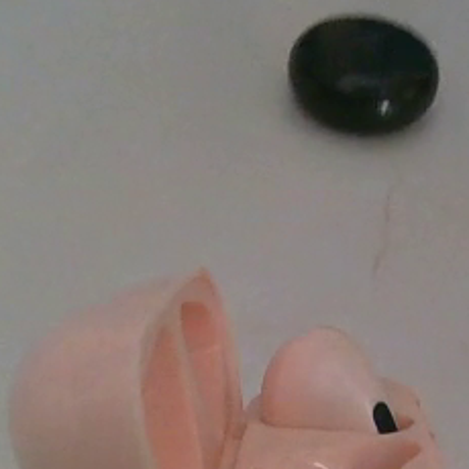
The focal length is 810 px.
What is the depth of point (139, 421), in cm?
6.3
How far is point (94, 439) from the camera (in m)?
0.064
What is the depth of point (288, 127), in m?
0.260
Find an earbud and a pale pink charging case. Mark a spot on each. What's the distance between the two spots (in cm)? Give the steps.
Earbud: at (321, 382), depth ≈ 8.0 cm
Pale pink charging case: at (143, 453), depth ≈ 6.3 cm
Difference across the image ≈ 1.4 cm
Depth difference = 8.0 − 6.3 = 1.7 cm
Straight-line distance = √(difference across the image² + depth difference²) = √(1.4² + 1.7²) = 2.2 cm
